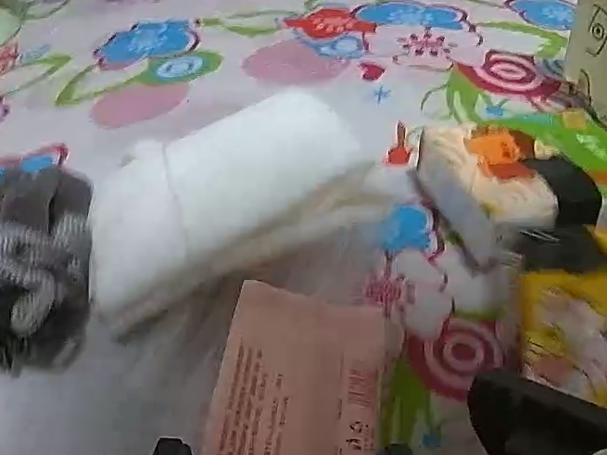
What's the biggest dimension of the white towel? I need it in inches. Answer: 3.2
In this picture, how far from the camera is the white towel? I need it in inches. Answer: 5.9
